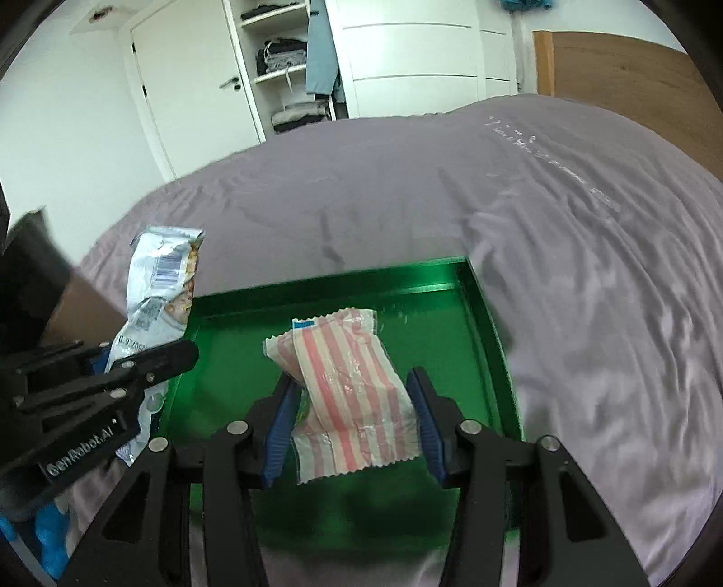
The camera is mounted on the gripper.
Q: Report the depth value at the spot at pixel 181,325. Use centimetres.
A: About 13.9 cm.
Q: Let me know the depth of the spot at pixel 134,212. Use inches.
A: It's roughly 32.9 in from the lens.
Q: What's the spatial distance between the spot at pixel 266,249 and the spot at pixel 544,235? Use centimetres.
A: It comes to 34.1 cm.
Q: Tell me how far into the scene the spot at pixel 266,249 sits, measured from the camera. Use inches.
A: Maybe 13.6 in.
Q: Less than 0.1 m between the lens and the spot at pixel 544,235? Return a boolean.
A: False
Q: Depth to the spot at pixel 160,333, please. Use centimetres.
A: Roughly 12.7 cm from the viewpoint.
